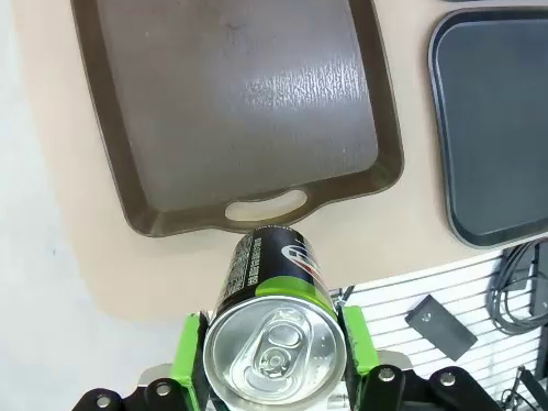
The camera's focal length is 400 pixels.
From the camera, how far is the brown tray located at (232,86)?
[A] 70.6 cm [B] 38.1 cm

B

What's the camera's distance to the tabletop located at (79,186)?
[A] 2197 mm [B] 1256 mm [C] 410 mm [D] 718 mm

C

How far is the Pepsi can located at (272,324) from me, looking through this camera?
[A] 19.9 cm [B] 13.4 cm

B

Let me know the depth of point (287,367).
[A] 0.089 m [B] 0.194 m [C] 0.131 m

C

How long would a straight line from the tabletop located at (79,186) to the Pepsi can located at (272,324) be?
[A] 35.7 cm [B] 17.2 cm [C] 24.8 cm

A

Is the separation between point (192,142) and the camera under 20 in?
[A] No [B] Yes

B

